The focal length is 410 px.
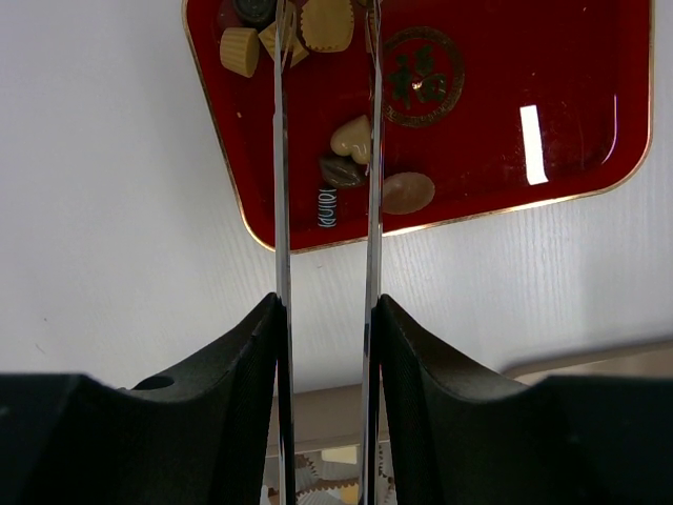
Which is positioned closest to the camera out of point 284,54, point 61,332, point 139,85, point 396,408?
point 396,408

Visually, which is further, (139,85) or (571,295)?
(571,295)

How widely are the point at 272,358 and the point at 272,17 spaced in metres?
0.20

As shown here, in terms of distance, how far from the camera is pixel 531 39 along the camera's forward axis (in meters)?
0.23

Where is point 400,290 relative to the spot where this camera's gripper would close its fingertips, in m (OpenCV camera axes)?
(0.047, 0.007, 0.137)

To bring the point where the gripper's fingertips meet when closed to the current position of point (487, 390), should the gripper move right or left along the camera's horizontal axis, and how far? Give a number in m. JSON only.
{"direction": "right", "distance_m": 0.027}

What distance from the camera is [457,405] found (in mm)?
51

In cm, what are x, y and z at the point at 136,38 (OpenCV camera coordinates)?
(-12.1, -13.0, 24.5)

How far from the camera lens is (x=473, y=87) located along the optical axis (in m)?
0.24

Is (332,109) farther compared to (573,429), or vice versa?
(332,109)

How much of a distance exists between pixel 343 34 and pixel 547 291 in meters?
0.21

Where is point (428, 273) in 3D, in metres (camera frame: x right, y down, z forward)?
(0.062, 0.012, 0.281)

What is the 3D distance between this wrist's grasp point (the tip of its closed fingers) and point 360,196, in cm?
12.9

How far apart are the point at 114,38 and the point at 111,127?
0.05m

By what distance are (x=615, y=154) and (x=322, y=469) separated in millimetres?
292

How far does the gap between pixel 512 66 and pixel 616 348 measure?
20.7cm

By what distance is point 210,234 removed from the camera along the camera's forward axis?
28.2 cm

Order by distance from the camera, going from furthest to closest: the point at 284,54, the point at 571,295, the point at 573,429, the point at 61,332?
the point at 61,332, the point at 571,295, the point at 284,54, the point at 573,429

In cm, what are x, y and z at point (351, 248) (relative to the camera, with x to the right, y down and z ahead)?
(1.0, -0.4, 27.9)

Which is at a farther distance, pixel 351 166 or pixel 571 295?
pixel 571 295

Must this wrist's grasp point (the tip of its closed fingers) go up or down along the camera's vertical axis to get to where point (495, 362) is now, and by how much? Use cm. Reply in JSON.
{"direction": "down", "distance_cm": 6.0}

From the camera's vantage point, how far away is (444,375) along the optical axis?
0.258 ft

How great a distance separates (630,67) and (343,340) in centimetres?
24.1

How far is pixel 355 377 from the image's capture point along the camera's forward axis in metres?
0.31

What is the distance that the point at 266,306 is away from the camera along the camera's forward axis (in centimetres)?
12.9

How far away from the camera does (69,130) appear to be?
0.872ft

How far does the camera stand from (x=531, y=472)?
1.54 inches
